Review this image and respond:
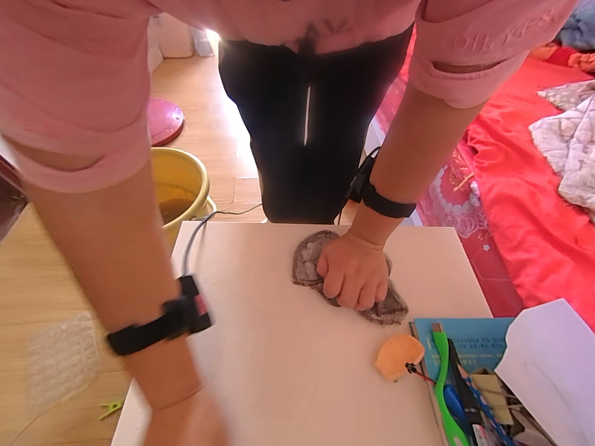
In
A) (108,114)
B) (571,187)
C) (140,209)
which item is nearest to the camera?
(108,114)

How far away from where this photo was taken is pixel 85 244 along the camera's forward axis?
203mm

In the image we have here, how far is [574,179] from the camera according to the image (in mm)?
524

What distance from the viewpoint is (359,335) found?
353mm

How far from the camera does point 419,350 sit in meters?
0.320

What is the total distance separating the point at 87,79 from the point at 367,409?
410 mm

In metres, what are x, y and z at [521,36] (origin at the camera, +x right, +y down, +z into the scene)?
(0.162, -0.135, 0.182)

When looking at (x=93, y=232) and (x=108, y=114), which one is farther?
(x=93, y=232)

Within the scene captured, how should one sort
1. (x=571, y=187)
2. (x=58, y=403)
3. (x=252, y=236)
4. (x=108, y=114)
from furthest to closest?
(x=58, y=403) → (x=571, y=187) → (x=252, y=236) → (x=108, y=114)

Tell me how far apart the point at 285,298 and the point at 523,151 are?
0.657 m

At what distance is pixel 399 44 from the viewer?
1.613 ft

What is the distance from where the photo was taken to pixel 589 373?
0.957ft

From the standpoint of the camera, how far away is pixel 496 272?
49.6cm

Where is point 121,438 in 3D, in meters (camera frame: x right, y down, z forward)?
(-0.194, 0.237, 0.276)

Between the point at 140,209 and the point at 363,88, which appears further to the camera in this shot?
the point at 363,88

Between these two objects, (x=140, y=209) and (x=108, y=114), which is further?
(x=140, y=209)

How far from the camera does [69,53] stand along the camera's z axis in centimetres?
14.4

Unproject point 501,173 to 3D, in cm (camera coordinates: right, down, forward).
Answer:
(44.8, -10.8, 55.3)

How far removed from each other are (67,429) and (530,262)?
43.10 inches

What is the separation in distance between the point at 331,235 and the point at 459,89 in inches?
10.64

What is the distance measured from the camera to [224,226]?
1.492 feet

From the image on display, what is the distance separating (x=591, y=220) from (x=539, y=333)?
33.6 cm

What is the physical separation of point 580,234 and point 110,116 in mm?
722
